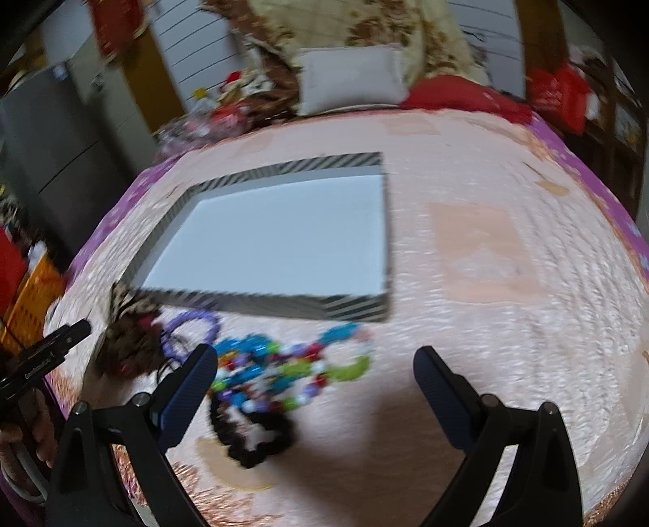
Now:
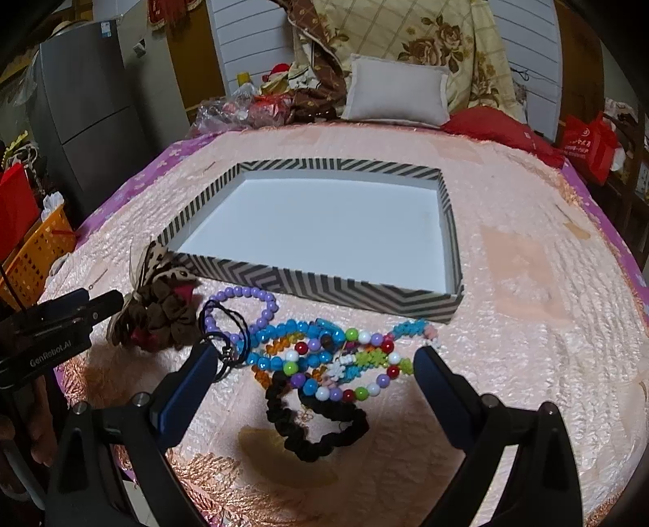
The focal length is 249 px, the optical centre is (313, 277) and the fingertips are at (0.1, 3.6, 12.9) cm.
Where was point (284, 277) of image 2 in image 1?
[220, 299]
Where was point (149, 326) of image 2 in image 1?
[119, 358]
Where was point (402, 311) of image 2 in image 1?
[329, 316]
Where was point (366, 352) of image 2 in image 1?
[294, 363]
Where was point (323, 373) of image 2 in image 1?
[250, 387]
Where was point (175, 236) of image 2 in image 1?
[138, 271]
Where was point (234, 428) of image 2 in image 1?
[192, 439]
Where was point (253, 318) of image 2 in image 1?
[200, 340]
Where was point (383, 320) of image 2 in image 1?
[313, 327]
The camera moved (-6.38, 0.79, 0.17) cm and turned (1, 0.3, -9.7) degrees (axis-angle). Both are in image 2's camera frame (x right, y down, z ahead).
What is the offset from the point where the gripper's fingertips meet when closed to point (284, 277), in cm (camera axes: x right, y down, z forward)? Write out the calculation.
Match in image 1: (220, 299)
Lens distortion: too large to triangulate
Estimated depth: about 19.8 cm
Right of the camera = (x - centre x) * depth / focal length = (284 - 313) * 19.8 / 249 = -2.3 cm
Down from the camera = (y - centre y) * depth / focal length = (277 - 277) * 19.8 / 249 = 0.0 cm
From the fingertips = (right, down, depth) - fingertips = (-2.3, 0.0, 19.8) - (0.1, 3.6, 12.9) = (-2.4, -3.6, 6.9) cm
Is that point where the fingertips would close? no
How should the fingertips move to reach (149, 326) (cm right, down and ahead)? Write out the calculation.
Match in image 1: (119, 358)
Lens distortion: too large to triangulate
Estimated depth: about 18.5 cm
Right of the camera: about -14.7 cm
Down from the camera: about 4.4 cm
From the fingertips = (right, down, depth) - fingertips = (-14.7, 4.4, 18.5) - (0.1, 3.6, 12.9) = (-14.8, 0.8, 5.6) cm
Is that point where the fingertips would close? no
